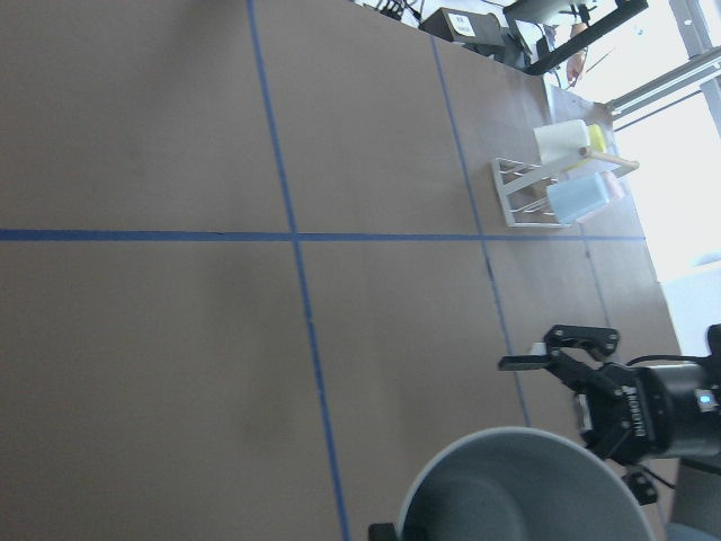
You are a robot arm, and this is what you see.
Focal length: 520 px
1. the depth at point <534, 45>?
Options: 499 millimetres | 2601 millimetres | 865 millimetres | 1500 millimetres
1500 millimetres
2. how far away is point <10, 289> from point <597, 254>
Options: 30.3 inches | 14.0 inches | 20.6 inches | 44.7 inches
44.7 inches
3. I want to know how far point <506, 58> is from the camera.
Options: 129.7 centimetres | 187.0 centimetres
129.7 centimetres
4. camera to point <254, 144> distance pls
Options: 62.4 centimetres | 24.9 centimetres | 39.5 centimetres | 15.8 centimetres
62.4 centimetres
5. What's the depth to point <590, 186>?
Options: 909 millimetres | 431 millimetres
909 millimetres
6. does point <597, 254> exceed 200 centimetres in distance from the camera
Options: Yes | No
No
